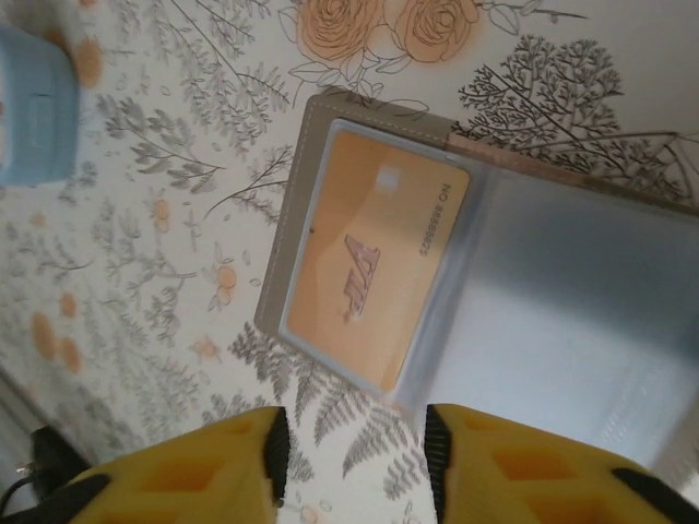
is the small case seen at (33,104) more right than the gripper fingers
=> No.
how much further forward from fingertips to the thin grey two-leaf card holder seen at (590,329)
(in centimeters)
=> Around 3.1 cm forward.
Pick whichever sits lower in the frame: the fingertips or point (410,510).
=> Point (410,510) is lower in the frame.
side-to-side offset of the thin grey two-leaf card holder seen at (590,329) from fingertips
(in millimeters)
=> It's 66 mm right.
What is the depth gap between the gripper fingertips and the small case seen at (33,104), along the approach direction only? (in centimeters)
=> Something like 18.4 cm.
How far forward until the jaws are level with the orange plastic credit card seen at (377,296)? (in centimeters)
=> 6.8 cm ahead.
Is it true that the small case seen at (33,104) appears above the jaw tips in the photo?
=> Yes.
